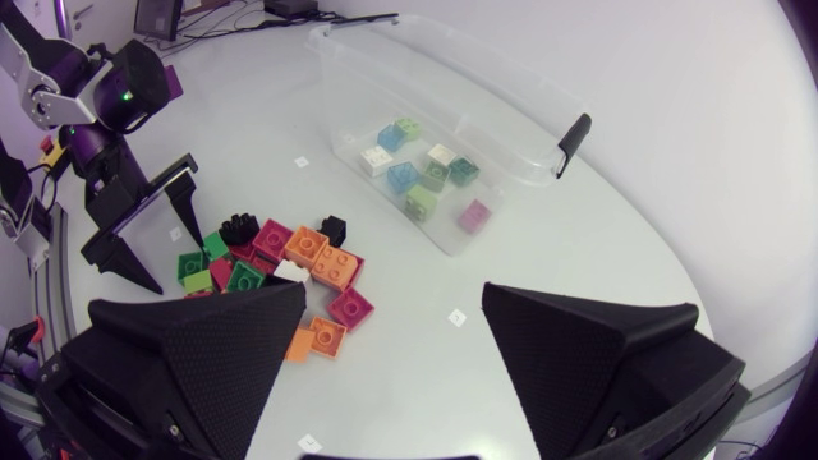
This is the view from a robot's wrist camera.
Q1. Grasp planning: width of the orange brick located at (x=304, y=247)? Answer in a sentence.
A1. Measured across, the orange brick located at (x=304, y=247) comes to 3.2cm.

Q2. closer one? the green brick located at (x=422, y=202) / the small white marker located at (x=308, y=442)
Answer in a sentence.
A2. Measured from the camera, the closer of the green brick located at (x=422, y=202) and the small white marker located at (x=308, y=442) is the small white marker.

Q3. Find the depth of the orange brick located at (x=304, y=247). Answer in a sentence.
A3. Judging by eye, the orange brick located at (x=304, y=247) is 26.8cm from the camera.

